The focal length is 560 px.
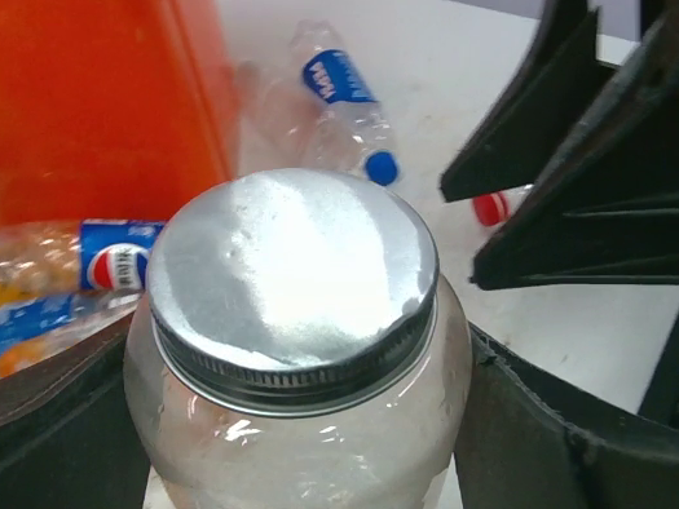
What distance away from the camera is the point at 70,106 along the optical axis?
389 millimetres

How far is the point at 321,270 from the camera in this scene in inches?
3.71

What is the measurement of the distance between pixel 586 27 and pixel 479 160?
72 millimetres

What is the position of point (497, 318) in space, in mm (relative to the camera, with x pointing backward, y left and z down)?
(-446, -124, 51)

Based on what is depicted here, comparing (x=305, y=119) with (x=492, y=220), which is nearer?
(x=492, y=220)

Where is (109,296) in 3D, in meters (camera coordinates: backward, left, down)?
(-0.437, 0.183, 0.033)

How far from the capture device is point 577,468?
0.070 meters

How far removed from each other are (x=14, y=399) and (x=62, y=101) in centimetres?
35.7

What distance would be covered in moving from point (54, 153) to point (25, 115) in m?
0.038

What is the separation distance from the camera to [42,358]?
0.366m

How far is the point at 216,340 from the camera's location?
8.5 centimetres

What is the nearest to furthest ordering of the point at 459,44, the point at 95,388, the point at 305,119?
the point at 95,388 → the point at 305,119 → the point at 459,44

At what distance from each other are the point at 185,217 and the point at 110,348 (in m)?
0.032

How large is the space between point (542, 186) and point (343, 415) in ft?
0.406

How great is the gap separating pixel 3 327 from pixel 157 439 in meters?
0.384

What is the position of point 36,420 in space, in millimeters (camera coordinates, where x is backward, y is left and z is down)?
(-79, 44, 24)

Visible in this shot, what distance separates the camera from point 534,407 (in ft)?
0.280

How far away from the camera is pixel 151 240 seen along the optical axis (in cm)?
43.3

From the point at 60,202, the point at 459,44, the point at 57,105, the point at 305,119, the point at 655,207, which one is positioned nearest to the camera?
the point at 655,207

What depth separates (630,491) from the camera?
59mm

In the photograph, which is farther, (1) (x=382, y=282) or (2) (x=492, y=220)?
(2) (x=492, y=220)

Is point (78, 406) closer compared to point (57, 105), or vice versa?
point (78, 406)

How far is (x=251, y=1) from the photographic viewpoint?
0.790 meters
